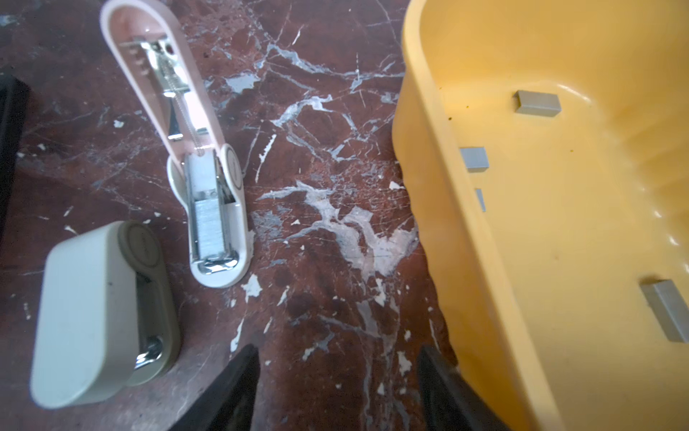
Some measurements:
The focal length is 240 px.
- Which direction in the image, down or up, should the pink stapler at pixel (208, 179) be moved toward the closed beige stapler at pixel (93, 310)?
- Down.
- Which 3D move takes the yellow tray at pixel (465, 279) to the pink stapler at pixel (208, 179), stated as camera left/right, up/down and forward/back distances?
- 0.11 m left / 0.04 m up / 0.03 m forward.
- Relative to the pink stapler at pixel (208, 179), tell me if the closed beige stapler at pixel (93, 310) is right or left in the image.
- Left.
